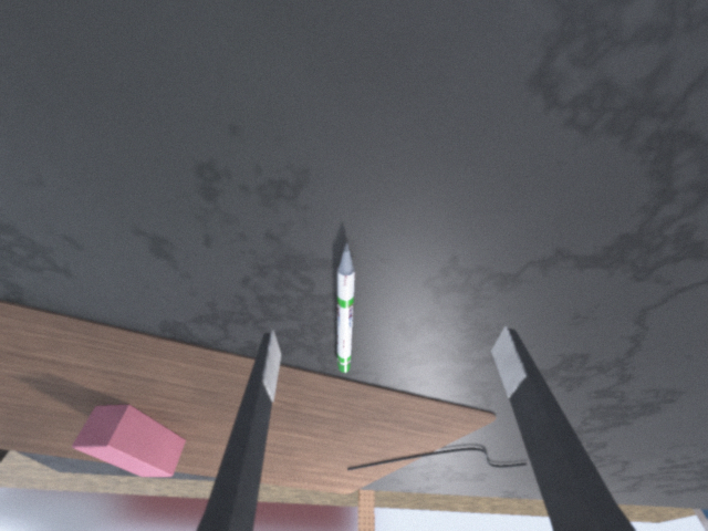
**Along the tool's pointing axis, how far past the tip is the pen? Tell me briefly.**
1.8 in in the pointing direction.

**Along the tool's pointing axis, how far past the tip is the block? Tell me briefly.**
1.3 in in the pointing direction.

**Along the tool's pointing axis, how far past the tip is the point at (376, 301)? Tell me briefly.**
2.1 in in the pointing direction.

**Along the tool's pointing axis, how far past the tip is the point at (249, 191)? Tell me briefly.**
2.2 in in the pointing direction.

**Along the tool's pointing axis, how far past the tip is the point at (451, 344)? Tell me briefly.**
2.0 in in the pointing direction.

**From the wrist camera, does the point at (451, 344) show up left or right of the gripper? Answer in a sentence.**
Pretty sure it's right.

